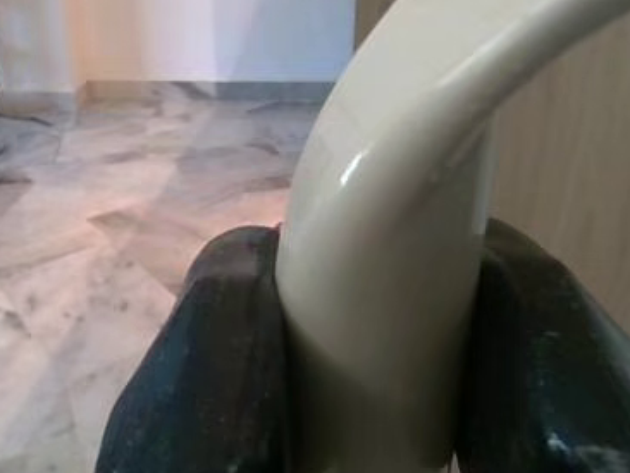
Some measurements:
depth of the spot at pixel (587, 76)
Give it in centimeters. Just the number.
72.7
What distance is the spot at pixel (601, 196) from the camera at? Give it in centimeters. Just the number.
80.2
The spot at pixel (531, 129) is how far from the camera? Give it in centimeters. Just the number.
75.8
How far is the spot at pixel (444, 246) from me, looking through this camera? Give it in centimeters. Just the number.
6.4
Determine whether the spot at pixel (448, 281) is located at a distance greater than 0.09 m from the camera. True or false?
False
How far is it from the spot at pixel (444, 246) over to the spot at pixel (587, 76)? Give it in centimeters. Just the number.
73.1
